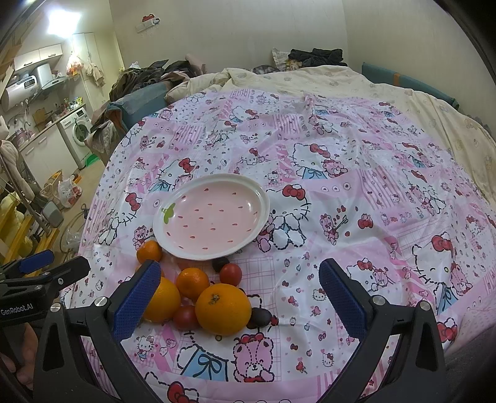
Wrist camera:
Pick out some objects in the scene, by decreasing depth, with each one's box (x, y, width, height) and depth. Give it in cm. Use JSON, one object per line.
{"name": "black folded clothing", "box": [288, 48, 60, 19], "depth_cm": 107.8}
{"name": "pink strawberry plate", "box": [153, 174, 116, 87], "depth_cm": 33.6}
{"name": "large orange fruit", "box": [136, 240, 26, 24], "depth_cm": 26.0}
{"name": "dark oval fruit", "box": [211, 257, 19, 16], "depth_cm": 25.6}
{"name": "red tomato", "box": [219, 263, 23, 23], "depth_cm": 22.8}
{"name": "large orange fruit", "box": [175, 268, 35, 33], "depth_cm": 21.7}
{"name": "large orange fruit", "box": [143, 277, 38, 46], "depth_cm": 19.2}
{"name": "red tomato", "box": [173, 305, 27, 26], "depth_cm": 19.1}
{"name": "dark oval fruit", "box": [247, 307, 25, 22], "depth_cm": 19.1}
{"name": "large orange fruit", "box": [195, 283, 56, 53], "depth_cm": 17.3}

